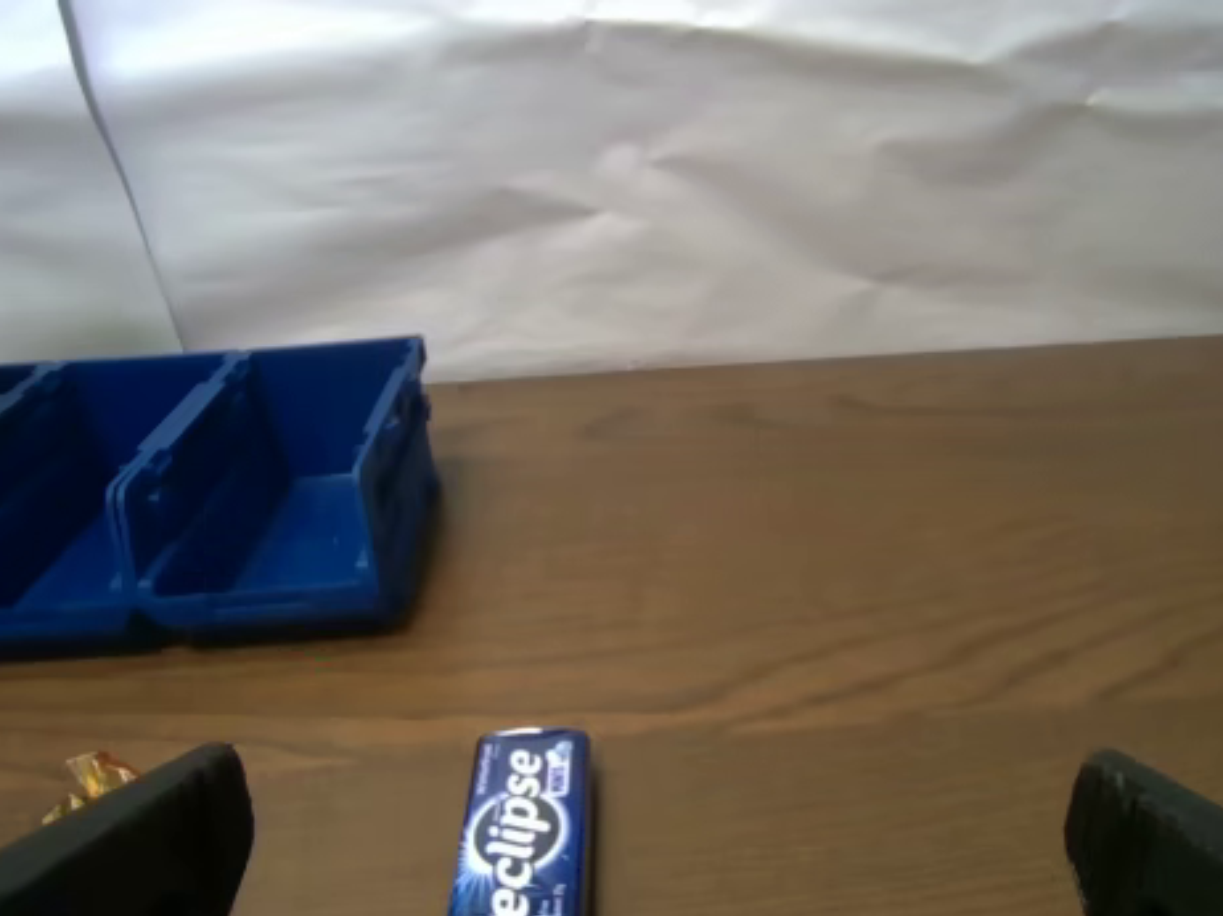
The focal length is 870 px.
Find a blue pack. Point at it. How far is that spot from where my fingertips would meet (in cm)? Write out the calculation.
Where the fingertips would meet: at (667, 751), depth ≈ 9.9 cm
Blue pack: at (525, 848), depth ≈ 25.6 cm
Ahead = object depth - fingertip depth = 25.6 - 9.9 = 15.7 cm
Right of the fingertips ≈ -4.2 cm
Down from the fingertips ≈ 7.7 cm
Total distance = sqrt(ahead^2 + right^2 + down^2) = sqrt(15.7^2 + (-4.2)^2 + 7.7^2) = 18.0 cm
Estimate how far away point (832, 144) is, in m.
0.553
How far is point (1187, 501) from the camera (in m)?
0.449
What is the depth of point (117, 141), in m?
0.527
